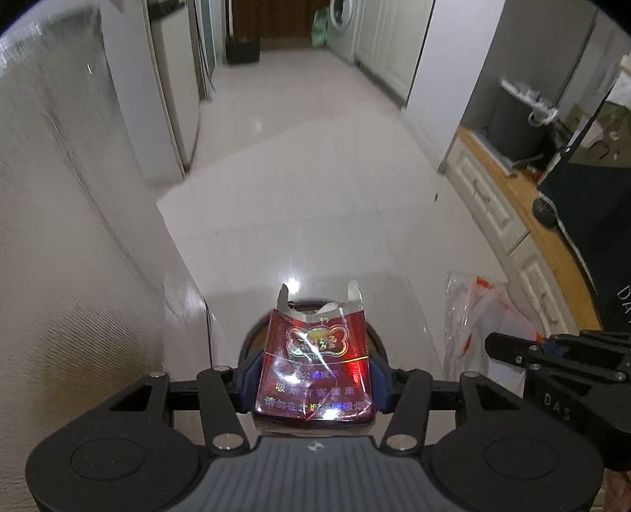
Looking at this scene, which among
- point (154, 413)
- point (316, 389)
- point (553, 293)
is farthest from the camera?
point (553, 293)

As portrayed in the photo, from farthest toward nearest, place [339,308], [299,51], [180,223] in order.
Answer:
[299,51], [180,223], [339,308]

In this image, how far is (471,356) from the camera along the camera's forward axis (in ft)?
0.543

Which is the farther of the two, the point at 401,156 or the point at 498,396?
the point at 401,156

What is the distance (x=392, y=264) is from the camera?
0.898 m

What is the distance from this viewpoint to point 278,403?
0.380 ft

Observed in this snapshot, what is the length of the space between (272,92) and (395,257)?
1274mm

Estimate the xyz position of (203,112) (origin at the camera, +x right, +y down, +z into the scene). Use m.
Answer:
(-0.593, -0.935, 1.287)

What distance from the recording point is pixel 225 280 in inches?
32.48

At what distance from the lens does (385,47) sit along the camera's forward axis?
128.6 cm

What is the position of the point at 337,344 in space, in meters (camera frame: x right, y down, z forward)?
(0.011, 0.027, 0.140)

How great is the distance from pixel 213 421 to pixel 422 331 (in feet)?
2.642

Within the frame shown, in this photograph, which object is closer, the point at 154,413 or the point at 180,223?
the point at 154,413

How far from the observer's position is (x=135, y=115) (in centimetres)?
71.1

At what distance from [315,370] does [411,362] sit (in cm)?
69.4

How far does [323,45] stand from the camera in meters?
2.029

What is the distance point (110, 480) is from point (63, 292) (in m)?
0.195

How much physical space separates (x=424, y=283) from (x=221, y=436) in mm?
890

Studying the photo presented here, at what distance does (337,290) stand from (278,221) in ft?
1.010

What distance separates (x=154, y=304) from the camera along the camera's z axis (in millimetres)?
359

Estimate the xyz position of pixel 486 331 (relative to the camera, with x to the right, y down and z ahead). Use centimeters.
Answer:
(10.9, 2.8, 16.2)

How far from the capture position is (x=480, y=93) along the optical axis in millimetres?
784
